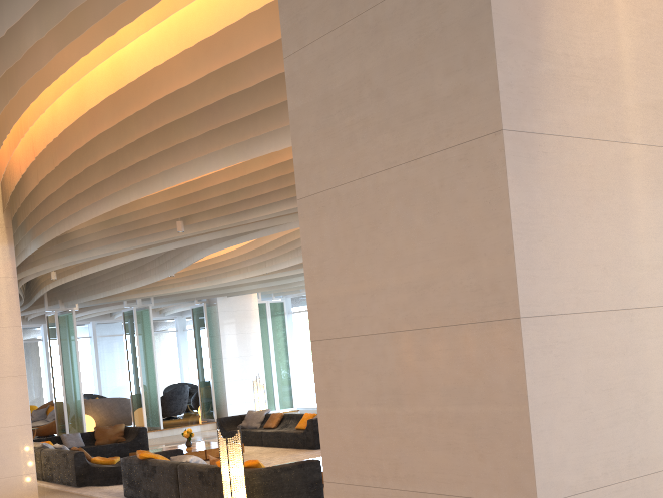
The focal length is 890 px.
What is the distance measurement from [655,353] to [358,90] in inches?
61.0

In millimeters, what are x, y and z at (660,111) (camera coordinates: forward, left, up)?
(3529, -1298, 539)

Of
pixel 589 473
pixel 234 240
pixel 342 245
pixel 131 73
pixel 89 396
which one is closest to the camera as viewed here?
pixel 589 473

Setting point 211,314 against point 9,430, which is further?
point 211,314

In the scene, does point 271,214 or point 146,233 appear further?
point 146,233

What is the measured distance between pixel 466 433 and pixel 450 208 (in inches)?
31.7

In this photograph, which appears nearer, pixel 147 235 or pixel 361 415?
pixel 361 415

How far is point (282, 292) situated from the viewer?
83.1 feet

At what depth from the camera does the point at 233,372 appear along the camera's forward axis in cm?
2385

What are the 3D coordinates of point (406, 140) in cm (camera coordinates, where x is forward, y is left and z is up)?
(338, -28, 40)

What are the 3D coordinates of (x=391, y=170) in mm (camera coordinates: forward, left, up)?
(3455, -230, 297)

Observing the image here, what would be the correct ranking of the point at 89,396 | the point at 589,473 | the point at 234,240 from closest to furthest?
the point at 589,473, the point at 234,240, the point at 89,396

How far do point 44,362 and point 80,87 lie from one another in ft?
75.0

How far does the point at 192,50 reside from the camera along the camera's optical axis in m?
6.60

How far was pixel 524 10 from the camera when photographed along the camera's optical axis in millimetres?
3124

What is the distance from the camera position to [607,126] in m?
3.32

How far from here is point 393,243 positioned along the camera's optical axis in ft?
11.3

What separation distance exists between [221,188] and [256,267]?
298 inches

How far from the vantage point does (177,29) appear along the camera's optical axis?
6.25m

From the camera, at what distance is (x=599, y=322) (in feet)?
10.3

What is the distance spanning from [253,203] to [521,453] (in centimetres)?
803

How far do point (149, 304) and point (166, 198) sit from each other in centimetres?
1259

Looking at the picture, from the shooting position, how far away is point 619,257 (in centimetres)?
326
